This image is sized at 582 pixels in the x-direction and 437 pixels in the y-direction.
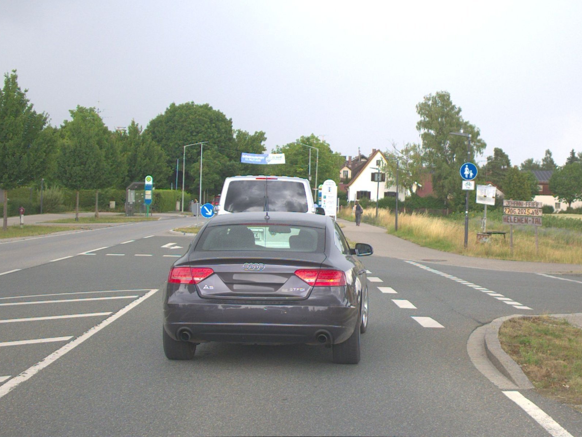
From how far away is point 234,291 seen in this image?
10.5 meters

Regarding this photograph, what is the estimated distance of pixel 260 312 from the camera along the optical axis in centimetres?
1039

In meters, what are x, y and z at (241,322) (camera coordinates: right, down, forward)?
(-0.42, 0.87, 10.45)

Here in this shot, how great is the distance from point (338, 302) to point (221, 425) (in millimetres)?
2421

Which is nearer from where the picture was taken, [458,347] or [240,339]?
[240,339]

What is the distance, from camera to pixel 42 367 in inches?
434

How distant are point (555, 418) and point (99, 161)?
70.5 meters

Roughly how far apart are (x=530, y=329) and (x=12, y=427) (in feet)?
27.8

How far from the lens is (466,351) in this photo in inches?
505

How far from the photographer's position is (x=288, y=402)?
939 centimetres

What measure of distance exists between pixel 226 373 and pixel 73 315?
556 centimetres

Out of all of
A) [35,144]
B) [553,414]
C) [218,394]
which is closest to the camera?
[553,414]

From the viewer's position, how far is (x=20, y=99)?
5926 cm

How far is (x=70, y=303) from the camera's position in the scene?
17668 mm

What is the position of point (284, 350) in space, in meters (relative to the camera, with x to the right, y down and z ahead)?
(-0.06, 1.13, 10.77)

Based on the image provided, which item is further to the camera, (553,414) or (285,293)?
(285,293)

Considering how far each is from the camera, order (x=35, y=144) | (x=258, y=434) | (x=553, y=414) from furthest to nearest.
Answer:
1. (x=35, y=144)
2. (x=553, y=414)
3. (x=258, y=434)

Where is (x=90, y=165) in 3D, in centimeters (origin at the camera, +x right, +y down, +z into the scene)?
(-1245, -327, 7741)

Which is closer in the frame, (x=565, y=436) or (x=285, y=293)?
(x=565, y=436)

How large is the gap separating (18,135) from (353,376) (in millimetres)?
50091

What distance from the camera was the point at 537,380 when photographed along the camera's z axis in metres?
10.5

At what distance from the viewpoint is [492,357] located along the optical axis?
1244 centimetres

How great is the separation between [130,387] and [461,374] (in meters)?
3.00
